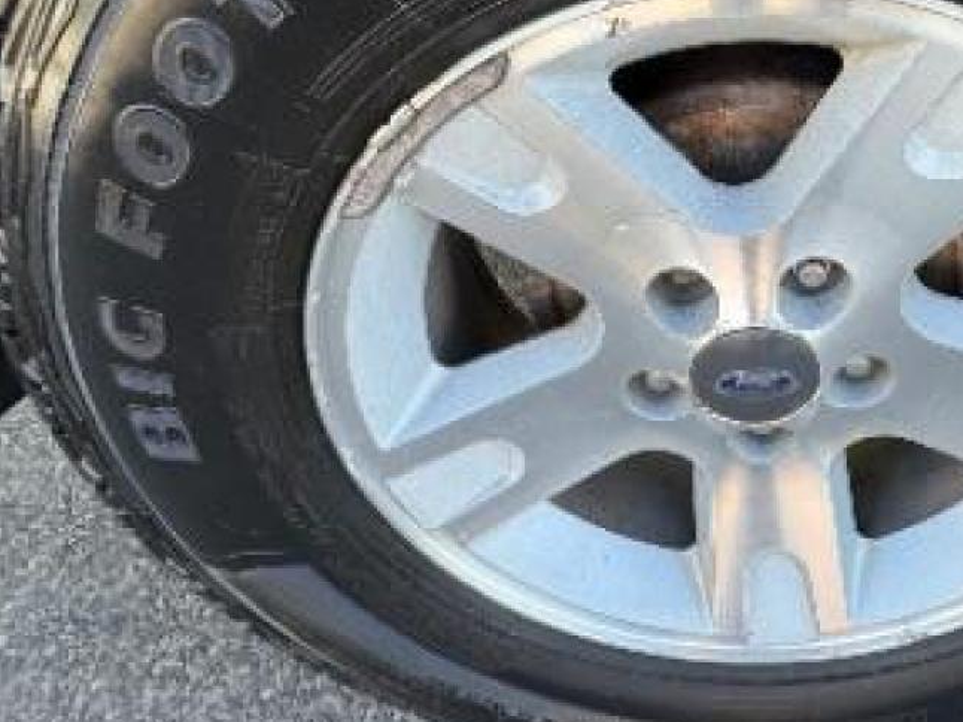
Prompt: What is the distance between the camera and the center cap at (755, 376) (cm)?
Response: The center cap at (755, 376) sits about 88.5 centimeters away.

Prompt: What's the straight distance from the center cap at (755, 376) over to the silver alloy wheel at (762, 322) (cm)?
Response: About 3.1 centimeters, straight-line.

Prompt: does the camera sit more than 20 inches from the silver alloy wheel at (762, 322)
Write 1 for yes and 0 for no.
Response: 1

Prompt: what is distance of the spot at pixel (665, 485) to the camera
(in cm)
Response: 103.0 centimeters, roughly.

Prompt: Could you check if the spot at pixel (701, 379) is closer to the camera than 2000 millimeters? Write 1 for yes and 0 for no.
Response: 1

